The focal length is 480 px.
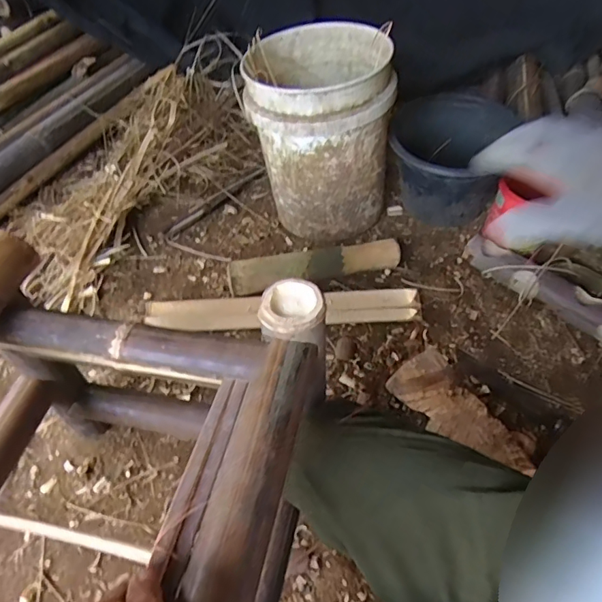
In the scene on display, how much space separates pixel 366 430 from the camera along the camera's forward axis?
52.0cm

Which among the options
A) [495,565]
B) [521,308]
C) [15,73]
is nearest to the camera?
[495,565]

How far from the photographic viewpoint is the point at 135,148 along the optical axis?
1178 millimetres

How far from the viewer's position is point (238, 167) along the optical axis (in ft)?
4.317

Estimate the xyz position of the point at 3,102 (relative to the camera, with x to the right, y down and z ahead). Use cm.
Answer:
(-78.1, -52.0, 126.4)

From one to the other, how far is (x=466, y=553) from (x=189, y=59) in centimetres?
133.4

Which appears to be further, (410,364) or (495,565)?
(410,364)

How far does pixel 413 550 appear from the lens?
1.523ft

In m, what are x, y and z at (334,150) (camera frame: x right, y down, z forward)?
(0.065, -0.288, 0.926)

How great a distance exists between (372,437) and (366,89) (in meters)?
0.619

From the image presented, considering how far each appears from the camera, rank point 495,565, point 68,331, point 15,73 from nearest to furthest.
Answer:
point 495,565 → point 68,331 → point 15,73

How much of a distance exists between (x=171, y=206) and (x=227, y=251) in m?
0.210

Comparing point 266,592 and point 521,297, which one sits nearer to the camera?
point 266,592

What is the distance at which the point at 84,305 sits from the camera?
1.009 metres

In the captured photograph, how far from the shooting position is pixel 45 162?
1.235 meters

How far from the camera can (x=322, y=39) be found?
3.386 feet

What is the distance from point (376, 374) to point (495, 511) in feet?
1.459

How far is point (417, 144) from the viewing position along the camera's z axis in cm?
114.3

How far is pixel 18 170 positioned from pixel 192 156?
423 millimetres

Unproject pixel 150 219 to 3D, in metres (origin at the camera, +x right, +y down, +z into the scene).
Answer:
(-0.371, -0.200, 1.186)

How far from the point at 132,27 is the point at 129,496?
1.282 meters

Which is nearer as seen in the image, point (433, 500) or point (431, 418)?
point (433, 500)

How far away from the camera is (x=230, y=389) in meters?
0.482
